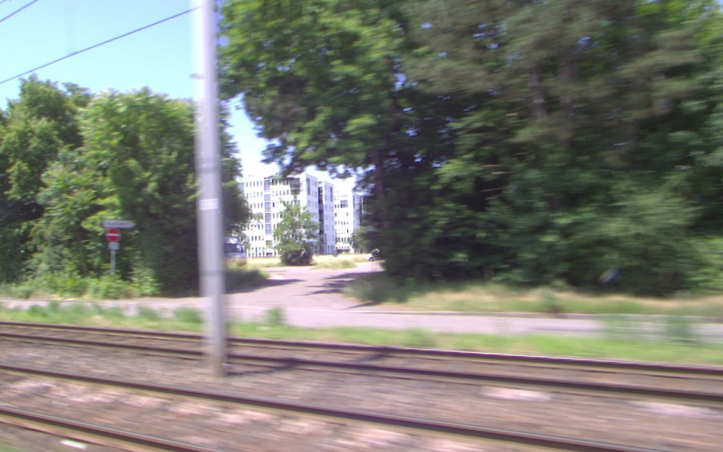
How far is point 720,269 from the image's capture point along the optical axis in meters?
15.0

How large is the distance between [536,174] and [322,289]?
11.3 meters

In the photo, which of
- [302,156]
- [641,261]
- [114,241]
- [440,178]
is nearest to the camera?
[641,261]

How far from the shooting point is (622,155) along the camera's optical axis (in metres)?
16.0

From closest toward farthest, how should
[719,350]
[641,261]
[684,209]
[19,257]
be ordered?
[719,350] → [641,261] → [684,209] → [19,257]

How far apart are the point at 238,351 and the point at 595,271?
1187cm

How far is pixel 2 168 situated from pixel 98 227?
30.6ft

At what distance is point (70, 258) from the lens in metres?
25.9

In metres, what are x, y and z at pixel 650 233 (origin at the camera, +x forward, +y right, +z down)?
(14.58, 6.97, 0.20)

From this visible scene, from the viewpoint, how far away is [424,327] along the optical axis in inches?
497

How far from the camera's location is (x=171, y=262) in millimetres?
24585

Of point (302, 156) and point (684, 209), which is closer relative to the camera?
point (684, 209)

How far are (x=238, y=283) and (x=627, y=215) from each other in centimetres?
1829

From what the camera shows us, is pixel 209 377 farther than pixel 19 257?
No

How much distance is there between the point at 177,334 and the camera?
1082 centimetres

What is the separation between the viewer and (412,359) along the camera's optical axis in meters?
8.52

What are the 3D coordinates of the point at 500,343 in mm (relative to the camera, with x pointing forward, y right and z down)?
(9606, 2304, 1895)

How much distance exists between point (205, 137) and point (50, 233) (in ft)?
74.4

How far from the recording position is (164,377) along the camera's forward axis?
23.9ft

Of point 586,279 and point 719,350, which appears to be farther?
point 586,279

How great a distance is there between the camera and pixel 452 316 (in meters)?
16.0

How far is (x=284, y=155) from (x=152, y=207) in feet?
19.8

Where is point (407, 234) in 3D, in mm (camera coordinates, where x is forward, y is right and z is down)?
(19898, 1552, 309)
